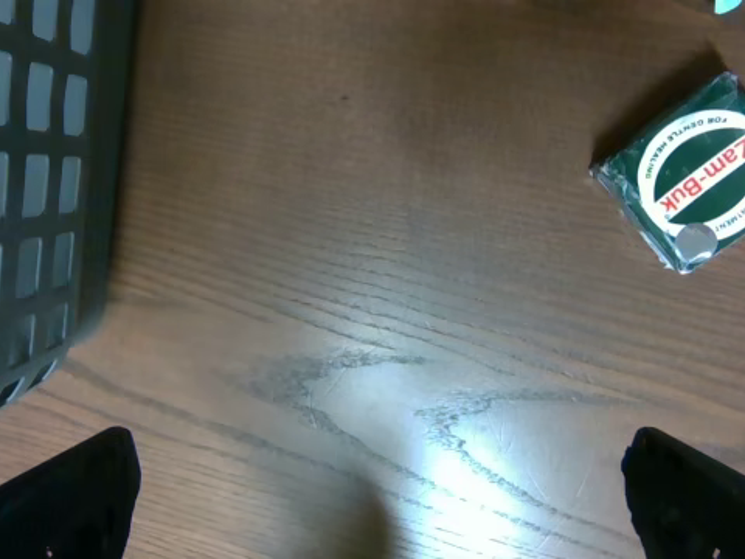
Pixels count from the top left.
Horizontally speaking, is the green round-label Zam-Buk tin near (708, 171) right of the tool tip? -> yes
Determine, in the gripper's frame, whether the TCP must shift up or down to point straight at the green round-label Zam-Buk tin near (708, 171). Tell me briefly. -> You'd move up.
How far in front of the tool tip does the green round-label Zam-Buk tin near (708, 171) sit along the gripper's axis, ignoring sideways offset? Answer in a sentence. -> Along the tool axis, the green round-label Zam-Buk tin near (708, 171) sits beyond the tool tip by 5.6 inches.
